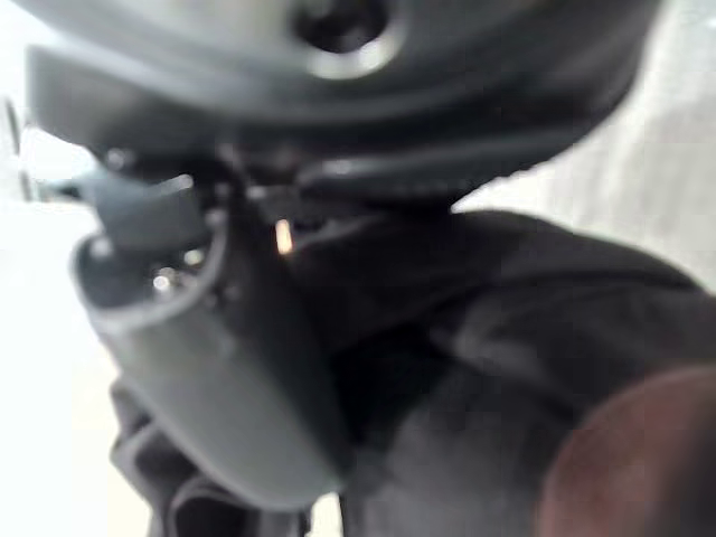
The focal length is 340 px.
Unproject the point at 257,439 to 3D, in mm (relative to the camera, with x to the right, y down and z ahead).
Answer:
(-18, 29, 62)

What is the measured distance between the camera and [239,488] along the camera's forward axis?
0.221 ft

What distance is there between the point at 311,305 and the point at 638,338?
7.0 cm

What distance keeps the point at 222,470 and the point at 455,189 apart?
0.070 m

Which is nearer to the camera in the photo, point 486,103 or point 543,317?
point 486,103

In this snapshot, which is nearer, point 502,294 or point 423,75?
point 423,75

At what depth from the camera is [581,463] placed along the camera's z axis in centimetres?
6.1

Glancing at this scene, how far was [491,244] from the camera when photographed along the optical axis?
0.095 meters

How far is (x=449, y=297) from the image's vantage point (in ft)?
0.282

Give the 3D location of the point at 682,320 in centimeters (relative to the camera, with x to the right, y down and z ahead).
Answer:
(6.8, 0.8, 7.0)

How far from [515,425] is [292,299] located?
5.1 centimetres

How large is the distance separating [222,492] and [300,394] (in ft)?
0.156

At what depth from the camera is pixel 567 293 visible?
3.09 inches

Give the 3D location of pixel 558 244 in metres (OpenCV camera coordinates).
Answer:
(0.054, -0.010, 0.090)

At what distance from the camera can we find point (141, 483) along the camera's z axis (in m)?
0.108

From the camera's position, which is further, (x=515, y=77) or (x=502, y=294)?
(x=502, y=294)

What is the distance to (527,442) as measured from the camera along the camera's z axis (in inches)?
2.56

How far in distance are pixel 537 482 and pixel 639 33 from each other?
77mm

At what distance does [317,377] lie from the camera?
0.065 metres

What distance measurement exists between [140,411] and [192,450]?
64 mm

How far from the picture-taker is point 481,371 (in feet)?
0.249
